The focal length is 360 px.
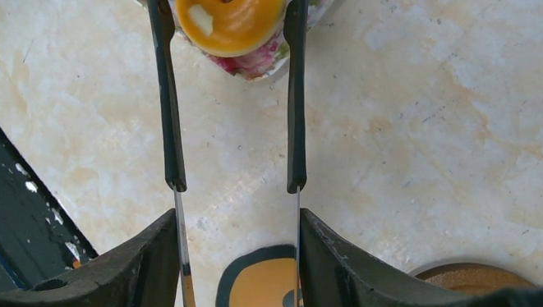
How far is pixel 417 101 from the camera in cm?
22.6

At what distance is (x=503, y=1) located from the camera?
22.0 cm

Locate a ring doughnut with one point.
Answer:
[231, 6]

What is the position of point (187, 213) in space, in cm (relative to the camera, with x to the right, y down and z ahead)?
(-5.9, 4.3, 24.6)

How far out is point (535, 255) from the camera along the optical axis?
0.215m

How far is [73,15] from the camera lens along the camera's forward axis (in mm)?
260

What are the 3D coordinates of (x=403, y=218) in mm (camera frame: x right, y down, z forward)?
(82, 41, 226)

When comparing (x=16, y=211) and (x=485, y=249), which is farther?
(x=16, y=211)

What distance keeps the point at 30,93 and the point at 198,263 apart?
18.5 centimetres

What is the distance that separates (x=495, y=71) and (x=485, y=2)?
0.042 m

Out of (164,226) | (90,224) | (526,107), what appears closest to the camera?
(164,226)

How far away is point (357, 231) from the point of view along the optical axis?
23.0 cm

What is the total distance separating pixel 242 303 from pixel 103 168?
140 mm

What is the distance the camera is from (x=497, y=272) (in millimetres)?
212

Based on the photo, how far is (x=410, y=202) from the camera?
0.740ft

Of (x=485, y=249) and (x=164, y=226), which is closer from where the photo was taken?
(x=164, y=226)

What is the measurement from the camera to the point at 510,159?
8.60 inches

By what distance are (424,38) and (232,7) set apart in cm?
11.8
